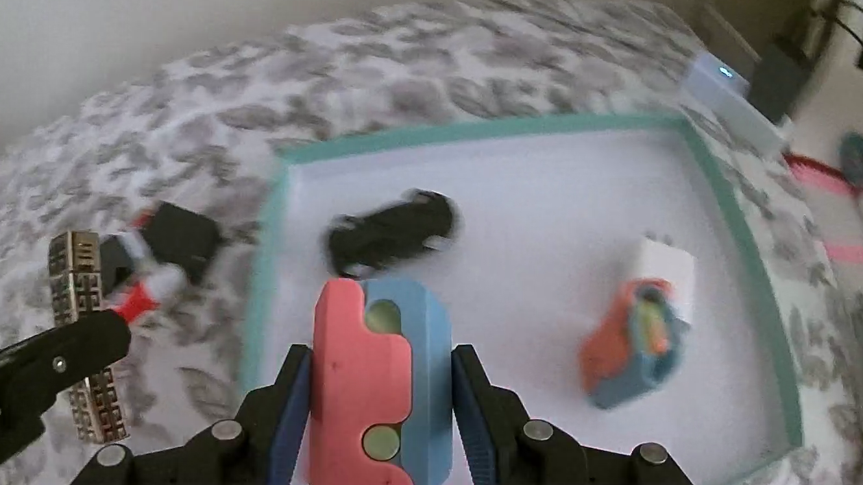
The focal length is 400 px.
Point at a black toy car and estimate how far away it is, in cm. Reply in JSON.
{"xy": [393, 231], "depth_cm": 21.1}
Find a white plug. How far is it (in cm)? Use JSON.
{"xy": [666, 267], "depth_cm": 16.4}
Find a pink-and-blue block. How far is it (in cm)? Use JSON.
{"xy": [380, 393], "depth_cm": 10.3}
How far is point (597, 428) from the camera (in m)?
0.16
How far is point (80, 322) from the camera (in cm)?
10.4
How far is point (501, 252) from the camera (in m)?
0.22
